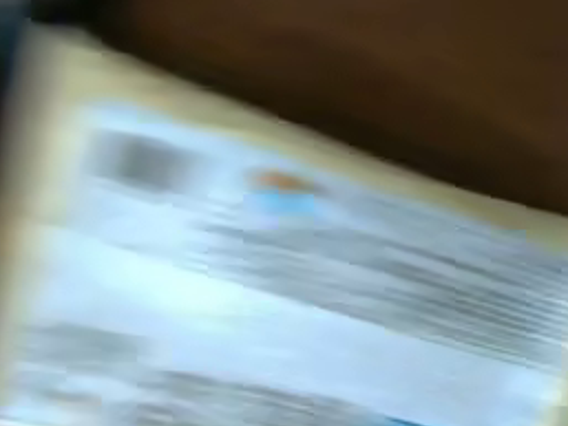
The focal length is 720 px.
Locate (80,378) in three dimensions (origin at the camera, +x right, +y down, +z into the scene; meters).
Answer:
(-0.070, 0.057, 0.245)

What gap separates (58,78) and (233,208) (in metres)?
0.071

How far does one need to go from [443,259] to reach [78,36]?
0.153m

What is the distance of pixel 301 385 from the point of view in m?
0.252

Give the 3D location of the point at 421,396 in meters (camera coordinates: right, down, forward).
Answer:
(0.050, 0.067, 0.257)

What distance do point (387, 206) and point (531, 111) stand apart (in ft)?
0.209

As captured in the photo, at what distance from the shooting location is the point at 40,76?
0.245 m

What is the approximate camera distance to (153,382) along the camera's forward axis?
0.247 m

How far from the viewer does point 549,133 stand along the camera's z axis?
0.259 meters

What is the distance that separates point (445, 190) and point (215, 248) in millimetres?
84

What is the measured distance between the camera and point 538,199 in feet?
0.853

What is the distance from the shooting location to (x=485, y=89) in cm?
26.0

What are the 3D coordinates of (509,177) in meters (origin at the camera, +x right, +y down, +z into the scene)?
(0.082, -0.013, 0.260)

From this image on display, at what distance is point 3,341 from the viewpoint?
244 millimetres

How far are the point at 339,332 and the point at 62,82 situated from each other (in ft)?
0.411

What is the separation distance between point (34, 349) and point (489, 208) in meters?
0.167

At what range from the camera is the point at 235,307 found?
0.247m

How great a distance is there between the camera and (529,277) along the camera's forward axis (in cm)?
25.8
